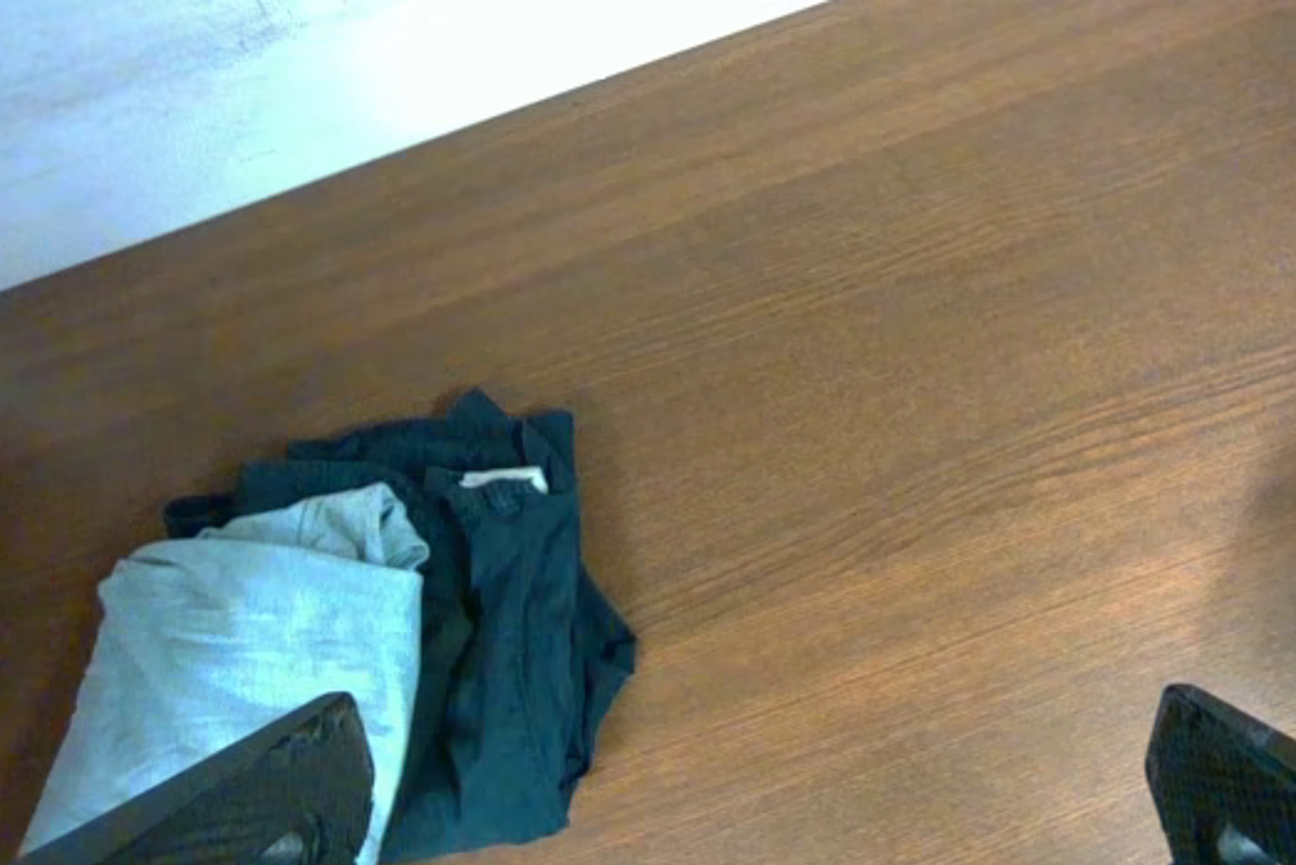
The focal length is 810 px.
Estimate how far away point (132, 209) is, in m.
0.590
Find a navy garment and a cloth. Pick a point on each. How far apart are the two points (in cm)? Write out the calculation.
Navy garment: pixel (529, 643), depth ≈ 42.3 cm
Cloth: pixel (258, 610), depth ≈ 40.7 cm
Difference across the image ≈ 13.6 cm
Depth difference = 42.3 - 40.7 = 1.6 cm
Total distance = sqrt(difference across the image^2 + depth difference^2) = sqrt(13.6^2 + 1.6^2) = 13.7 cm
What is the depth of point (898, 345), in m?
0.526
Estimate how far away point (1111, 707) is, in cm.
44.5
